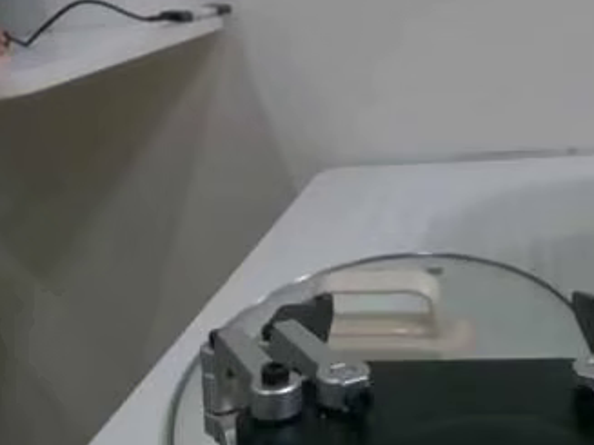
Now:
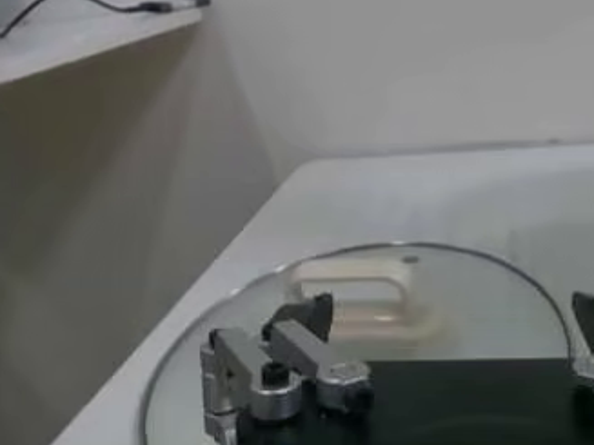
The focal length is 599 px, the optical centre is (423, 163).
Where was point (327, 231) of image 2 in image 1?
[348, 240]
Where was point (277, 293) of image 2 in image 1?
[299, 303]
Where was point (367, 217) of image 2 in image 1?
[388, 226]
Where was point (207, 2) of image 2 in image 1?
[228, 10]
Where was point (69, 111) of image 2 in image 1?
[91, 118]
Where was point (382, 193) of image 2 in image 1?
[401, 202]
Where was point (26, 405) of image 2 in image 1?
[44, 409]
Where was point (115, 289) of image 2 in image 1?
[133, 295]
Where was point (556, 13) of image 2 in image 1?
[577, 23]
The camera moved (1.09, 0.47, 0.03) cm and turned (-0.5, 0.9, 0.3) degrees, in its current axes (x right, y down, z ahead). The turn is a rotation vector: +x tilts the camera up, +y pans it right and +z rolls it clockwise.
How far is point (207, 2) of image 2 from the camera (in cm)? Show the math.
Match in image 1: (228, 10)
Lens distortion: small
Without the rotation = (228, 10) rotated by (0.5, -0.9, -0.3) degrees = (216, 5)
Disparity in x = 216 - 207 = 9 px, too small to triangulate
Depth by eye: about 73.5 cm
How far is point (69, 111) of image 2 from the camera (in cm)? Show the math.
Match in image 1: (91, 118)
Lens distortion: small
Without the rotation = (91, 118) rotated by (0.5, -0.9, -0.3) degrees = (78, 114)
Disparity in x = 78 - 69 = 9 px, too small to triangulate
Depth by eye: about 81.6 cm
